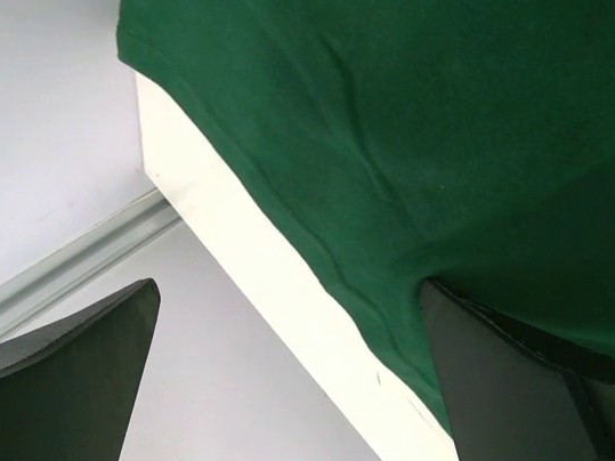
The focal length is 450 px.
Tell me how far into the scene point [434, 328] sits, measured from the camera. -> 5.4 inches
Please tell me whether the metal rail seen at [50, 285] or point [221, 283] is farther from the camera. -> point [221, 283]
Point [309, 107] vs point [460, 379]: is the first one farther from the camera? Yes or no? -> yes
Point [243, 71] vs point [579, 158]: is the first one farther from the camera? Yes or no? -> yes
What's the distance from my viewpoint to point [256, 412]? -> 14.4 inches
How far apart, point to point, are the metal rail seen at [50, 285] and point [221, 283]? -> 5.3 inches
